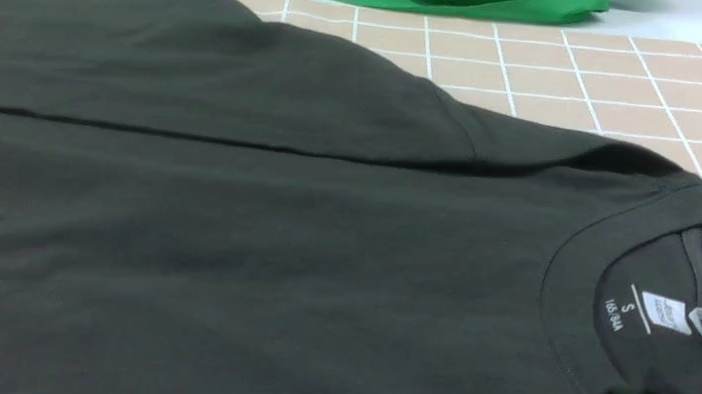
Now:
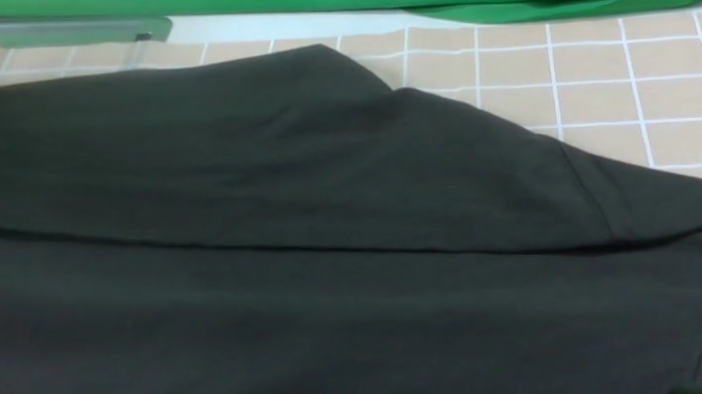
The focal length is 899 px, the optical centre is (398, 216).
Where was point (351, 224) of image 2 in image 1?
[205, 119]
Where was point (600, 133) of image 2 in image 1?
[469, 94]
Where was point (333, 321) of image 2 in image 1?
[169, 186]
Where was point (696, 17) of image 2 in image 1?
[563, 33]
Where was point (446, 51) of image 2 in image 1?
[325, 18]
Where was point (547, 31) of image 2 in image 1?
[425, 20]
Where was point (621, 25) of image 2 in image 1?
[494, 27]
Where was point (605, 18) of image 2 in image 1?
[481, 20]
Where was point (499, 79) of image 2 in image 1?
[375, 45]
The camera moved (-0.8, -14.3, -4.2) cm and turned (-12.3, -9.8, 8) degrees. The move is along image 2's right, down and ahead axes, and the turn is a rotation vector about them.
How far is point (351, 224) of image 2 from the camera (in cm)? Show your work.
Match in image 1: (205, 119)
Lens distortion: small
Without the rotation = (205, 119) rotated by (12.3, 9.8, -8) degrees = (331, -61)
Shift in y = -61 − 224 = -285 px
Pixels from centre = -61 − 216 = -277 px
Depth = (focal length × move down − pixels from centre × move ahead) / shift = (899 × (-14.3) − (-277) × (-4.2)) / (-285) = (-12855.7 − 1163.4) / (-285) = -14019.1 / (-285) = 49.2 cm
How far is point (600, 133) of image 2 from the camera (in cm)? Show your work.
Match in image 1: (469, 94)
Lens distortion: small
Without the rotation = (469, 94) rotated by (12.3, 9.8, -8) degrees = (602, -139)
Shift in y = -139 − 133 = -272 px
Pixels from centre = -139 − 216 = -355 px
Depth = (focal length × move down − pixels from centre × move ahead) / shift = (899 × (-14.3) − (-355) × (-4.2)) / (-272) = (-12855.7 − 1491) / (-272) = -14346.7 / (-272) = 52.7 cm
